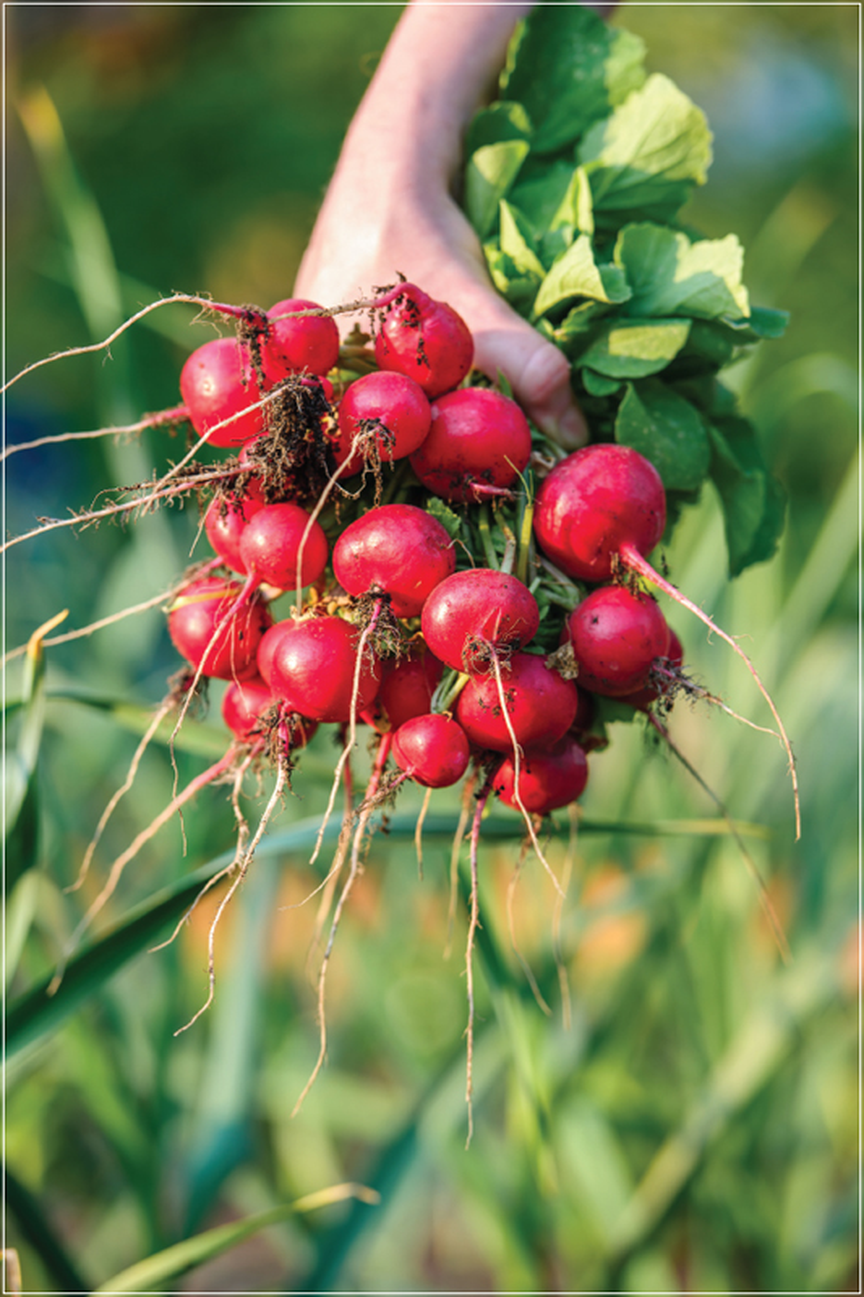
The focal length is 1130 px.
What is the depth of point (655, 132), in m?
0.414
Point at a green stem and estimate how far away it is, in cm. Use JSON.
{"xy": [526, 527], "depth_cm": 35.1}
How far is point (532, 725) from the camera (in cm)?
33.6
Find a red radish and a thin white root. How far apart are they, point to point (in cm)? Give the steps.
Red radish: at (621, 532), depth ≈ 34.9 cm
Thin white root: at (469, 965), depth ≈ 34.7 cm
Difference in the image plane ≈ 14.1 cm
Depth difference = 34.9 − 34.7 = 0.2 cm
Straight-line distance = √(difference in the image plane² + depth difference²) = √(14.1² + 0.2²) = 14.1 cm
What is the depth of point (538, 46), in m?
0.452
